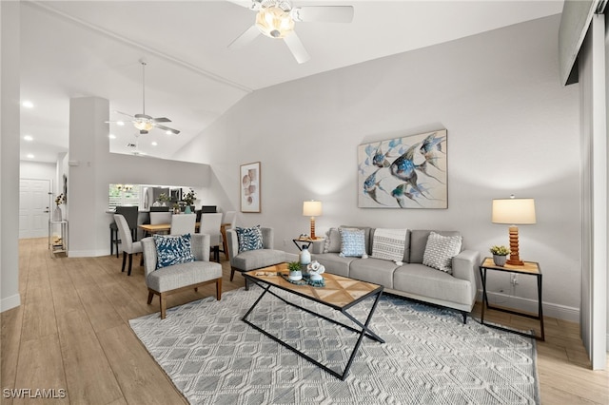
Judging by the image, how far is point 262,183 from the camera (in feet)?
18.8

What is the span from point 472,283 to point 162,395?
281 centimetres

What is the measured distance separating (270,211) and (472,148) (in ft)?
12.6

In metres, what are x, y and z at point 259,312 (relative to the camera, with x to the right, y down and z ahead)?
(-0.50, 1.21, 2.75)

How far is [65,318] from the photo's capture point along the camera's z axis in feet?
8.45

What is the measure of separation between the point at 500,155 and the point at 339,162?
224 centimetres

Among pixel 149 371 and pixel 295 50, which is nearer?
pixel 149 371

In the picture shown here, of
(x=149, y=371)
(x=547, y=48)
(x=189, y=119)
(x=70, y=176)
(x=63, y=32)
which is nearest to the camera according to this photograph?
(x=149, y=371)

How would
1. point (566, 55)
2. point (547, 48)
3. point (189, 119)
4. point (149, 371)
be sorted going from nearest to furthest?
1. point (149, 371)
2. point (566, 55)
3. point (547, 48)
4. point (189, 119)

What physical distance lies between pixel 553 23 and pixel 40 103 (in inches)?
358

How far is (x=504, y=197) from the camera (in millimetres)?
2926

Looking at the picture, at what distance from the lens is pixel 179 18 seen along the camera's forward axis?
3305 mm

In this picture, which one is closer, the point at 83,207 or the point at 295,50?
the point at 295,50

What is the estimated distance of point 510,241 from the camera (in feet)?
8.46

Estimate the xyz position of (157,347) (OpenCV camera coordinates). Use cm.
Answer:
(-122, 121, 208)

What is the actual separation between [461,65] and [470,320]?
3.07 metres

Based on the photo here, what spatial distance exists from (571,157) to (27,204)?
1417 cm

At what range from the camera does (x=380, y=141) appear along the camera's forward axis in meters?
3.88

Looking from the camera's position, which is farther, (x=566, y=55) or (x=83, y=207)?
(x=83, y=207)

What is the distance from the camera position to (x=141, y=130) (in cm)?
513

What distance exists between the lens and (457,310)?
2783 mm

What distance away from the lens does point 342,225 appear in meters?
4.32

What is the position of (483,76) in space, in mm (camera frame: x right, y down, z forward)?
(2195, -1543, 3061)
